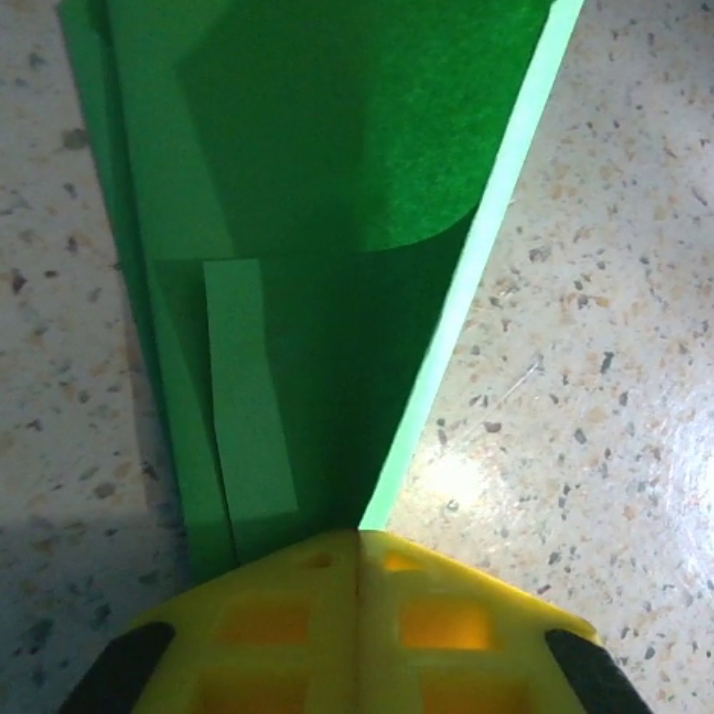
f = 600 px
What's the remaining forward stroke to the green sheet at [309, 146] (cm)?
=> 3.7 cm
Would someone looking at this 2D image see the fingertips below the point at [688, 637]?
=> No
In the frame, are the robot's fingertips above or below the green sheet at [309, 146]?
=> Below
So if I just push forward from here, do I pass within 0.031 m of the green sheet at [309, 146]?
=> No
